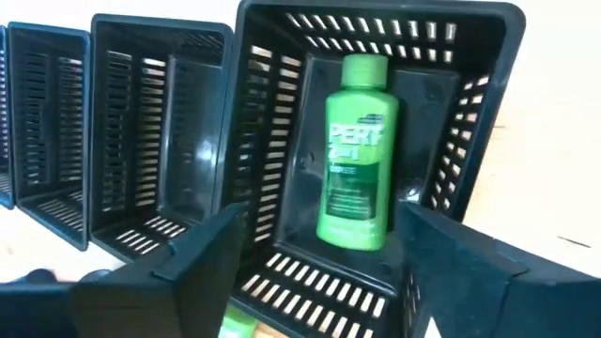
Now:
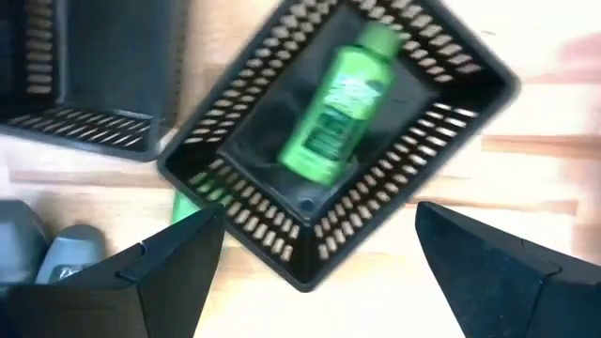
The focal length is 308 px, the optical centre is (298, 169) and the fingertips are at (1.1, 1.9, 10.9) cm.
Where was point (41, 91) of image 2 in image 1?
[147, 202]
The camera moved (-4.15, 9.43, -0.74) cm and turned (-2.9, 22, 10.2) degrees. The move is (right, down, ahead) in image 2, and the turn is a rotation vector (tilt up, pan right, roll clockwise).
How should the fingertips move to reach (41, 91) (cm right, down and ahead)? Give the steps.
In image 1: (147, 202)
Lens distortion: small
Corrected for the turn = (147, 202) rotated by (2.9, -22, -10.2) degrees = (-31, 242)
Disparity in y = 242 − 91 = 151 px
Pixels from centre = 242 − 169 = 73 px
Depth = (focal length × move down − pixels from centre × move ahead) / disparity = (308 × 9.43 − 73 × (-0.74)) / 151 = (2904.44 − (-54.02)) / 151 = 2958.46 / 151 = 19.6 cm
Right of the camera ≈ -16.7 cm
Down from the camera ≈ -5.0 cm
Offset = (right, down, depth) − fingertips = (-16.7, -5.0, 19.6) − (1.1, 1.9, 10.9) = (-17.8, -6.9, 8.7) cm
Between the fingers? no
